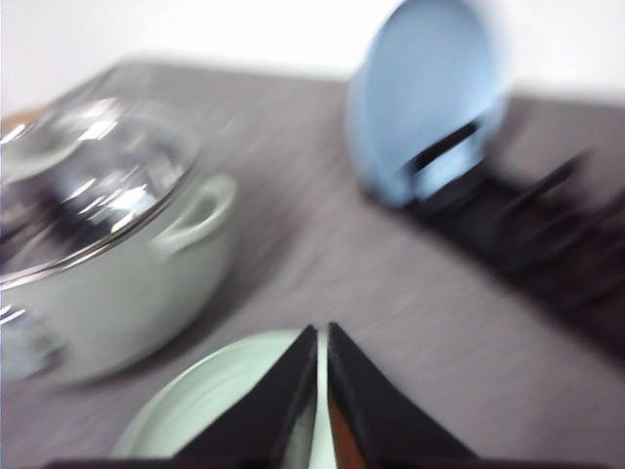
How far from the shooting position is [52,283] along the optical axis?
299 mm

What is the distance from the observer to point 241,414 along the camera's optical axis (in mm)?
79

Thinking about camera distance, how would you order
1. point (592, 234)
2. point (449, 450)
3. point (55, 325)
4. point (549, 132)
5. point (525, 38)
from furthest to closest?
point (525, 38)
point (549, 132)
point (592, 234)
point (55, 325)
point (449, 450)

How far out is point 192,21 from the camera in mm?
862

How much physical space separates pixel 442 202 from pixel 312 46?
1.473ft

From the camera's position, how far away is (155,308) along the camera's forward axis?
35.1cm

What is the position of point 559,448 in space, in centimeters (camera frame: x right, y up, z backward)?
(16.1, -14.6, -30.0)

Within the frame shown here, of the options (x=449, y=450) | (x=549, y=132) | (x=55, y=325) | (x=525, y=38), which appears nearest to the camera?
(x=449, y=450)

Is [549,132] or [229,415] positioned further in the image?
[549,132]

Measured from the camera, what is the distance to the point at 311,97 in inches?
28.92

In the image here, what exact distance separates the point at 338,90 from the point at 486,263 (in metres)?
0.44

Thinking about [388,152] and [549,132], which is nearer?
[388,152]

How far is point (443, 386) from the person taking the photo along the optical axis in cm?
34.3

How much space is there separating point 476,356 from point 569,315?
8.2 cm

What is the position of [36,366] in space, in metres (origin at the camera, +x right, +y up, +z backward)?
(-0.209, -0.098, -0.326)

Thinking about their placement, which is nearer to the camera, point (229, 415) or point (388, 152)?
point (229, 415)

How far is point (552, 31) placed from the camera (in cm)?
58.9

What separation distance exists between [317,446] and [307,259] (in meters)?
0.19

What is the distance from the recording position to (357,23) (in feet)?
2.34

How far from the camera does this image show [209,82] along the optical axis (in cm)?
83.0

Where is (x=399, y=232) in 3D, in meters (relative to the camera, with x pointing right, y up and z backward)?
(0.085, 0.001, -0.476)

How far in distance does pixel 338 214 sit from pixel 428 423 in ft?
1.43

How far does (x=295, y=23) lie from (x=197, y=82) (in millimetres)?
216
